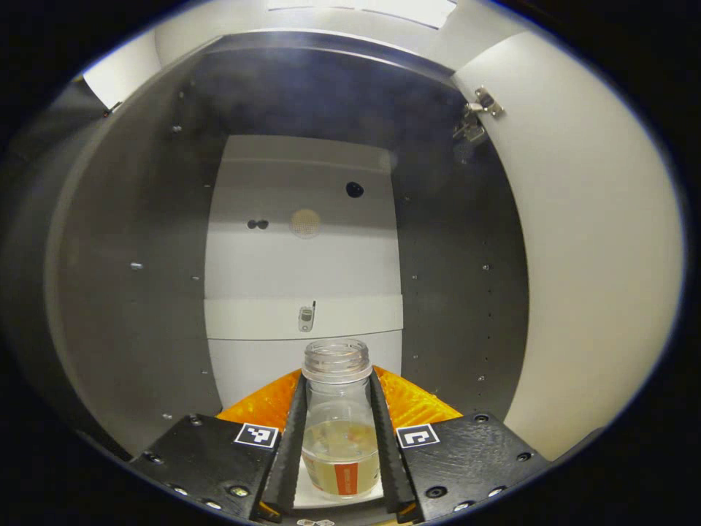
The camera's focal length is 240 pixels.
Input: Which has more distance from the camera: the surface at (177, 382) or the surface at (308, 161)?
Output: the surface at (308, 161)
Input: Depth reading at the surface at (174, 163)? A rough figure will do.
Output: 17 cm
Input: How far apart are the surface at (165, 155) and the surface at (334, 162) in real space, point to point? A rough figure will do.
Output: 33 cm
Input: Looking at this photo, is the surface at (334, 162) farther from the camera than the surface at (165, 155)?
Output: yes
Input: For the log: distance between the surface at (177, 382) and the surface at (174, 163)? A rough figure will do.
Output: 27 cm
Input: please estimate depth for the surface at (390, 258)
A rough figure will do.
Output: 43 cm
